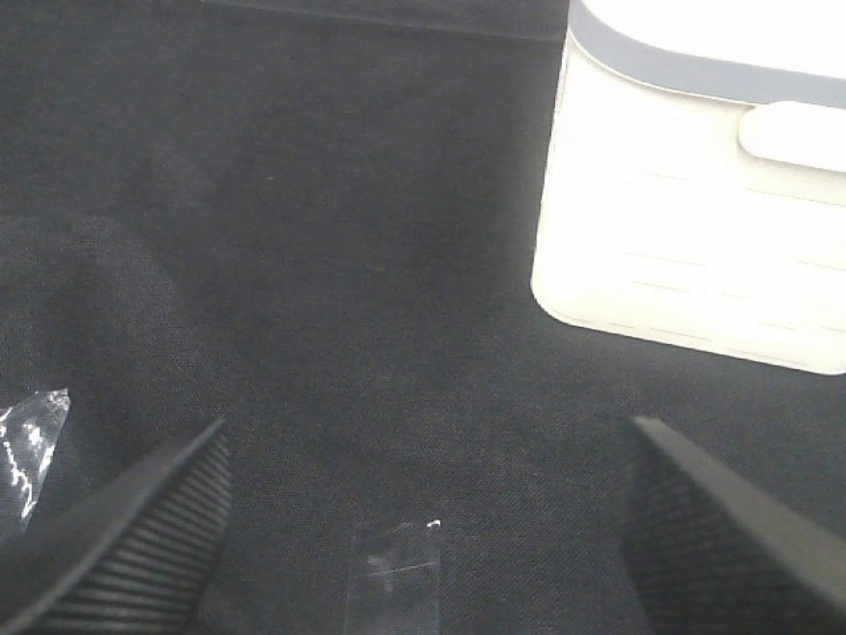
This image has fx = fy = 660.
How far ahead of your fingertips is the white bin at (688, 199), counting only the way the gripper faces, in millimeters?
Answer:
226 millimeters.
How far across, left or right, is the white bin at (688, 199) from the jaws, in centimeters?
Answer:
Right by 13.8 centimeters.
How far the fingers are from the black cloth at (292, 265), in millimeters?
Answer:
364 millimeters.
